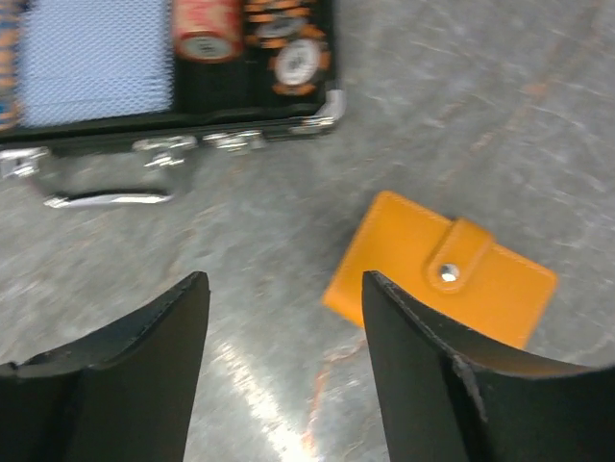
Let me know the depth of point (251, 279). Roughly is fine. About 26 centimetres
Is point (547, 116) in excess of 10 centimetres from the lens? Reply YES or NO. YES
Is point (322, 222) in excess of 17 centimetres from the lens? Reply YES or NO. YES
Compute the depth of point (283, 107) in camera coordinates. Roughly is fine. About 22 centimetres
